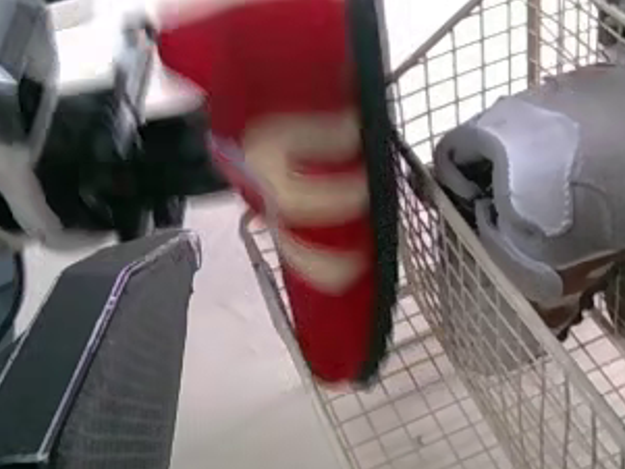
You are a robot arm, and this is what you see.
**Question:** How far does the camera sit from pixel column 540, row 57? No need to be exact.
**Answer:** I'd say 314 millimeters.

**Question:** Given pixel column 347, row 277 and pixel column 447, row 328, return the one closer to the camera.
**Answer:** Pixel column 347, row 277 is closer to the camera.

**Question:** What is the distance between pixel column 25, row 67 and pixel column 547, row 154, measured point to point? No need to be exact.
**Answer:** Somewhere around 162 millimeters.

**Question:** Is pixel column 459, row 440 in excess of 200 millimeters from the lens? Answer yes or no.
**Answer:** yes

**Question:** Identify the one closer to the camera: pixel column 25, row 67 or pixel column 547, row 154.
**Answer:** That would be pixel column 547, row 154.

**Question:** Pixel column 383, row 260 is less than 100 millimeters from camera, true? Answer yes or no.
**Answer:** no

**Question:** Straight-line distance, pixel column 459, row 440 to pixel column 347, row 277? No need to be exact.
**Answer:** Roughly 154 millimeters.

